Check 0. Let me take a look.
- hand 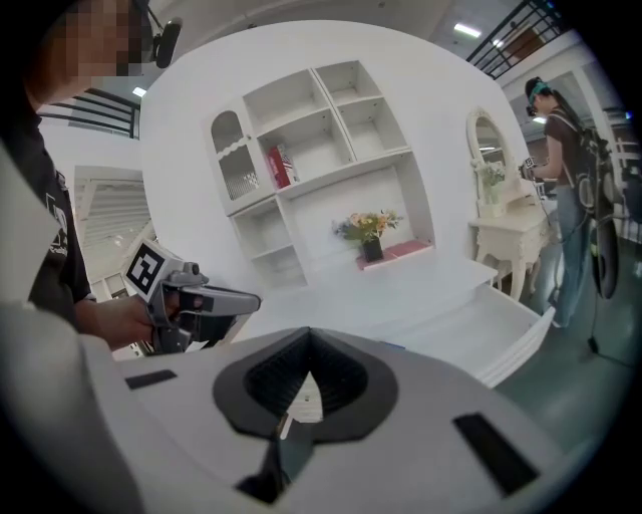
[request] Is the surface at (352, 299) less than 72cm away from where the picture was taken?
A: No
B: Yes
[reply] B: Yes
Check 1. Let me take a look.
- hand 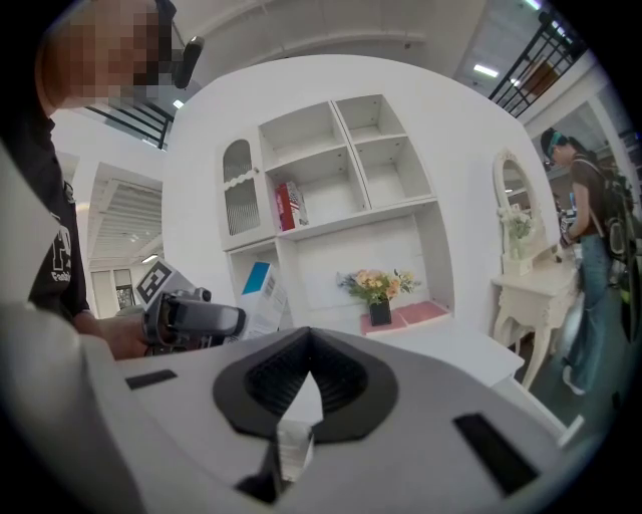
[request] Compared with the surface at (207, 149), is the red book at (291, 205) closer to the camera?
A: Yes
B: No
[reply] A: Yes
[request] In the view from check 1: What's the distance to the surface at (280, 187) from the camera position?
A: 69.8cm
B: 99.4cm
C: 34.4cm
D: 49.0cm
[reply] A: 69.8cm
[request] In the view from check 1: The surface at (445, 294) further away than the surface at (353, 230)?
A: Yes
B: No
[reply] B: No
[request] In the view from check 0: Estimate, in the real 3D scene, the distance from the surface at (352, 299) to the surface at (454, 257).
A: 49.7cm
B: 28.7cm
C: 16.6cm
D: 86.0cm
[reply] A: 49.7cm
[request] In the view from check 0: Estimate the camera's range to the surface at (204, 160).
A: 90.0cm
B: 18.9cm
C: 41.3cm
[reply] A: 90.0cm
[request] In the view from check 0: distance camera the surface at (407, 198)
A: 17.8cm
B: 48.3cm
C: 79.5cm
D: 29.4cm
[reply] C: 79.5cm
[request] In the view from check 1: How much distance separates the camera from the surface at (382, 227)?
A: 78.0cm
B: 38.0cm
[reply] A: 78.0cm
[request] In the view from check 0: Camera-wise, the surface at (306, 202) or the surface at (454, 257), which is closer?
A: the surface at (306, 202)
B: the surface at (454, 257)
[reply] B: the surface at (454, 257)
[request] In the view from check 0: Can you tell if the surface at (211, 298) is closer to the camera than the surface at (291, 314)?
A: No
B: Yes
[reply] B: Yes
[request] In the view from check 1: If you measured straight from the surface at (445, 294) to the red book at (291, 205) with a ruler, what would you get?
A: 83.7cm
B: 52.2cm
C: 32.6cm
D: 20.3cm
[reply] A: 83.7cm
